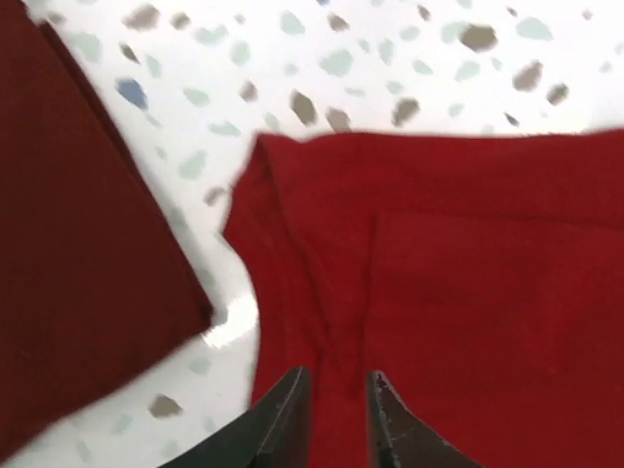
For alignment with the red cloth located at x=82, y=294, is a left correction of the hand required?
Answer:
Yes.
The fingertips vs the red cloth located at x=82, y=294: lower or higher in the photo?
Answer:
The fingertips are lower in the photo.
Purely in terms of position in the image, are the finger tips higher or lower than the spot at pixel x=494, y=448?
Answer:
The finger tips are higher in the image.
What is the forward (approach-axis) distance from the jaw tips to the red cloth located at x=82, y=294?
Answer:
The red cloth located at x=82, y=294 is 10.3 centimeters ahead.
